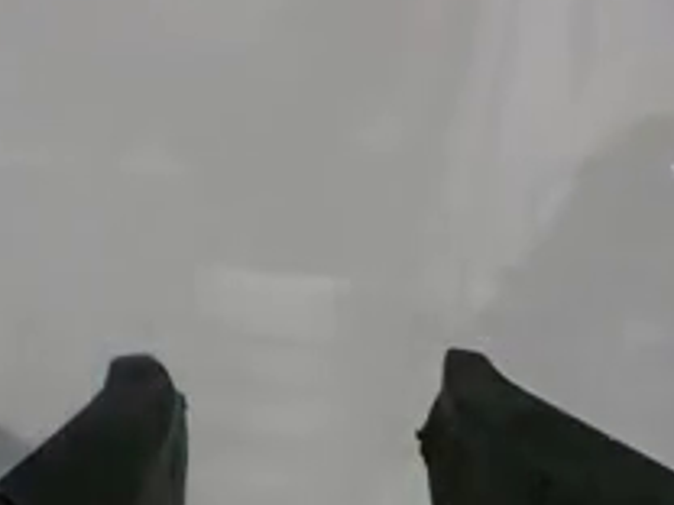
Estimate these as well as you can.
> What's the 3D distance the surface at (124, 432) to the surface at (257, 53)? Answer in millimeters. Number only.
211
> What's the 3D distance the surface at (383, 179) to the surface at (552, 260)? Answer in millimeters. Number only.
45
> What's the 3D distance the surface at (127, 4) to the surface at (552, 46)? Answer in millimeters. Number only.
124
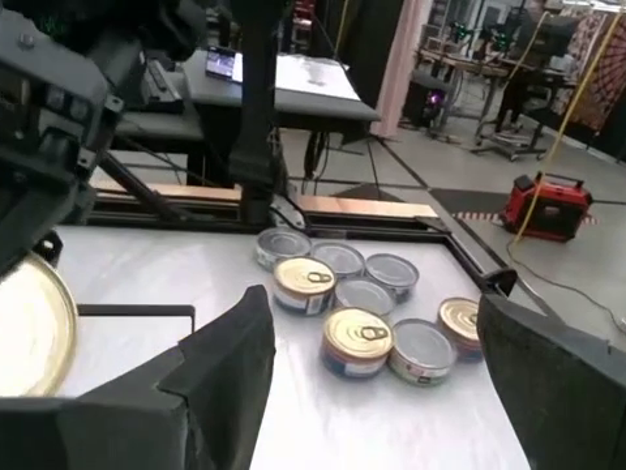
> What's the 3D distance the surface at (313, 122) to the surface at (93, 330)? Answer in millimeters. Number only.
715
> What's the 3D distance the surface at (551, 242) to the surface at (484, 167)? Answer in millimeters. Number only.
1413
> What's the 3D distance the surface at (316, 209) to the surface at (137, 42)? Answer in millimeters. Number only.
592
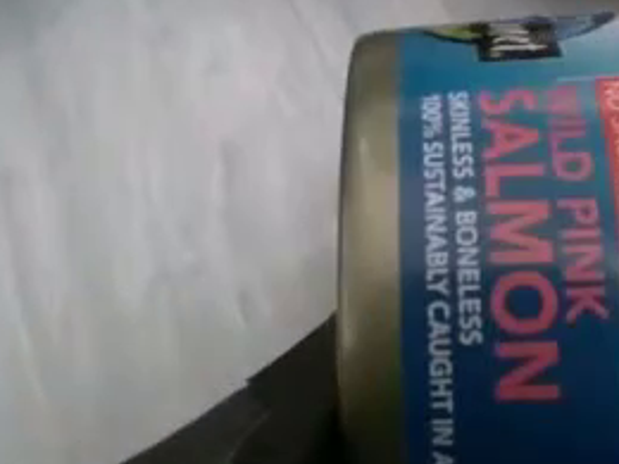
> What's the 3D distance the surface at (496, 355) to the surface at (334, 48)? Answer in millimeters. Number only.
105
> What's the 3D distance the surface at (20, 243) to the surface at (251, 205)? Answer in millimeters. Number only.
41
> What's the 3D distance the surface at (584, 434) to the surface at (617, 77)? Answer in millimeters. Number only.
36
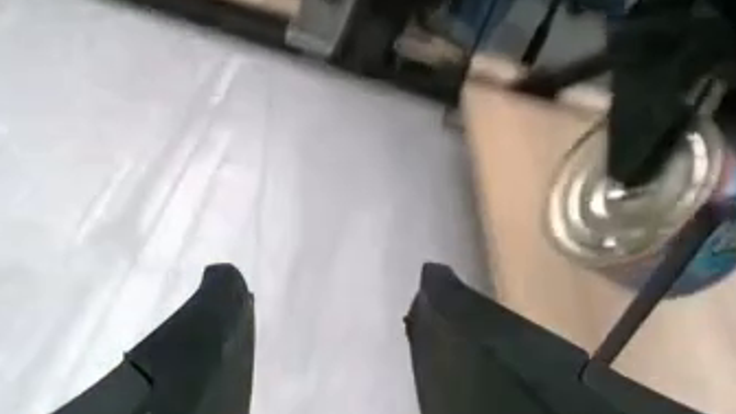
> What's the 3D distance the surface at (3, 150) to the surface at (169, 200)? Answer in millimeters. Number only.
115
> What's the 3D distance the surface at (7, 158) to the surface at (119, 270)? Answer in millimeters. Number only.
123
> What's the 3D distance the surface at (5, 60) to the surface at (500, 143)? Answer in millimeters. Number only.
399
